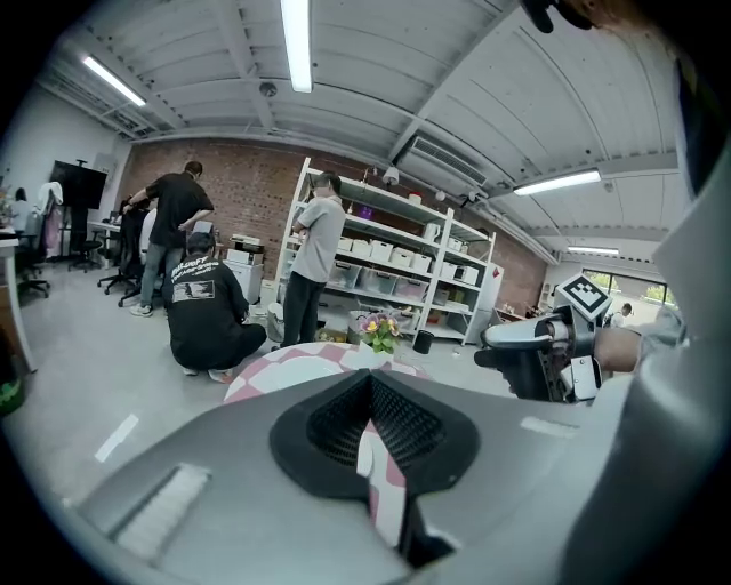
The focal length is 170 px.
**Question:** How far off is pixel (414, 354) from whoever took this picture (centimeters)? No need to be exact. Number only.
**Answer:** 201

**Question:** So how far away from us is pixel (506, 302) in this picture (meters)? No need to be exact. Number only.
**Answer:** 3.63

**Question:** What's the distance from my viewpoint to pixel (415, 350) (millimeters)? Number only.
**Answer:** 2140

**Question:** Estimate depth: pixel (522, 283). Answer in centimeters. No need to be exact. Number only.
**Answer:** 373

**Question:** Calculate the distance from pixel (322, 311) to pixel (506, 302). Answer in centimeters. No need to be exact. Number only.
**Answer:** 429

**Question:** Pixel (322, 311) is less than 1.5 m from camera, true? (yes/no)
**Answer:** No

